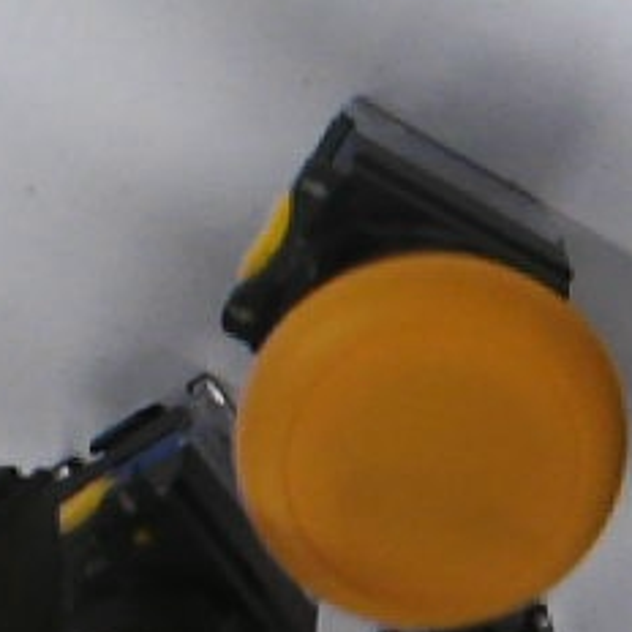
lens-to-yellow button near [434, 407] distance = 13 centimeters
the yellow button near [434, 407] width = 4 centimeters
